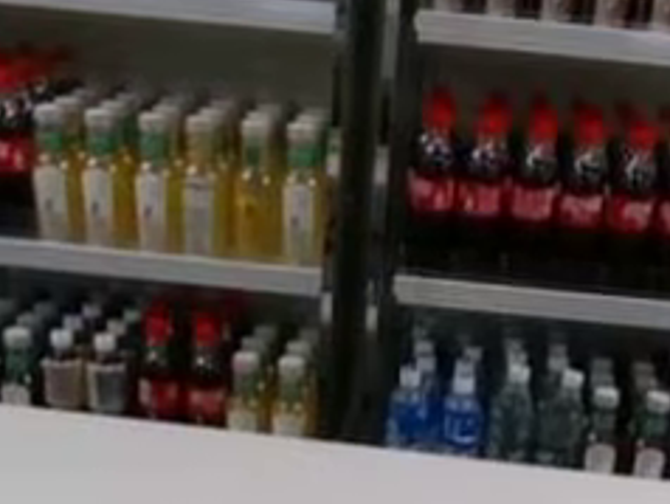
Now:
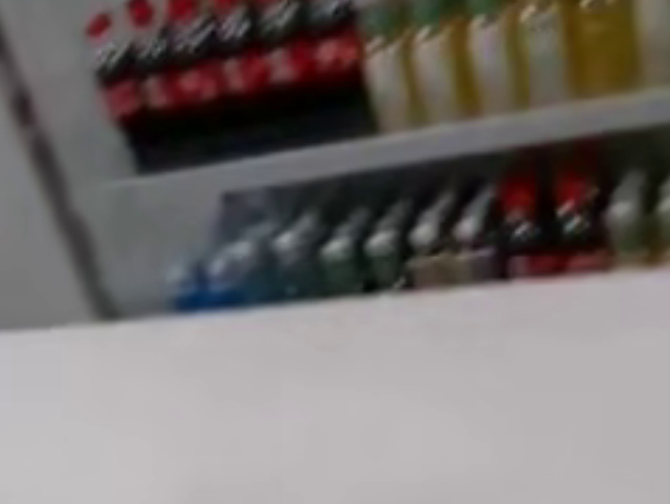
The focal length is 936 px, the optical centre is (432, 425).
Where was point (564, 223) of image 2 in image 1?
[195, 358]
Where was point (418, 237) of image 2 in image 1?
[56, 339]
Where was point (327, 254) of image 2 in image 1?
out of view
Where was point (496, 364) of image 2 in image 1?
[32, 477]
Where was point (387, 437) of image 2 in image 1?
out of view
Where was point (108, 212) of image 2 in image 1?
out of view
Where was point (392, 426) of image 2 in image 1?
out of view
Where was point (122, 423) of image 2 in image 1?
out of view
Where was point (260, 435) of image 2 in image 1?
out of view
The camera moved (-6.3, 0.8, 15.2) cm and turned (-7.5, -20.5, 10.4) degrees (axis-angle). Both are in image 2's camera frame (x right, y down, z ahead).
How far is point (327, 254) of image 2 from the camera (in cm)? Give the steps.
Same point in image 1: out of view, so can't triangulate
Depth by eye ≈ 143.2 cm
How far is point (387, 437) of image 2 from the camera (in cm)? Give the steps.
Same point in image 1: out of view, so can't triangulate
Depth by eye ≈ 45.9 cm
